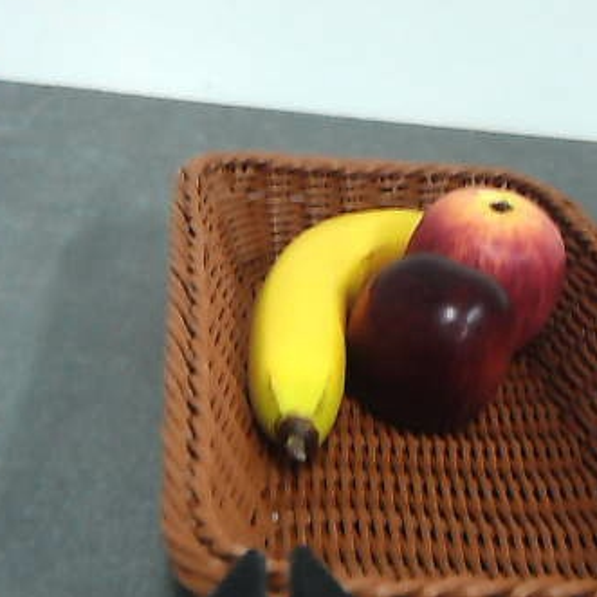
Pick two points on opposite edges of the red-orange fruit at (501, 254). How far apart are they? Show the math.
Real size ≈ 6.5 cm
Opposite edges: (442, 199), (554, 303)
Size in pixels = √((554 − 442)² + (303 − 199)²) = 153 px
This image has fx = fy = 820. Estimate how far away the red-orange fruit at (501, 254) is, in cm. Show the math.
Distance from the camera = focal length × real size ÷ size in pixels = 820 × 6.5 ÷ 153 = 34.8 cm
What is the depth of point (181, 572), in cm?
18.8
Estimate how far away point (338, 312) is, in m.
0.321
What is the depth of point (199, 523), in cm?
19.2
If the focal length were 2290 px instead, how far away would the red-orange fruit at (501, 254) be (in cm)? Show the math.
Distance from the camera = focal length × real size ÷ size in pixels = 2290 × 6.5 ÷ 153 = 97.3 cm
